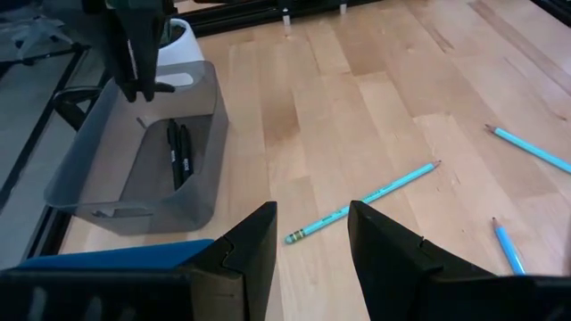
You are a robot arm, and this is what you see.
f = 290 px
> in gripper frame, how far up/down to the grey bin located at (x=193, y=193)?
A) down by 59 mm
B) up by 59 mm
A) down by 59 mm
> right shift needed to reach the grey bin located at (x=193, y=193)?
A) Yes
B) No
B) No
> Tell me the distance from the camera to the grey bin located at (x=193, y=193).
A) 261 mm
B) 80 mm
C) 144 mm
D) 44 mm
A) 261 mm
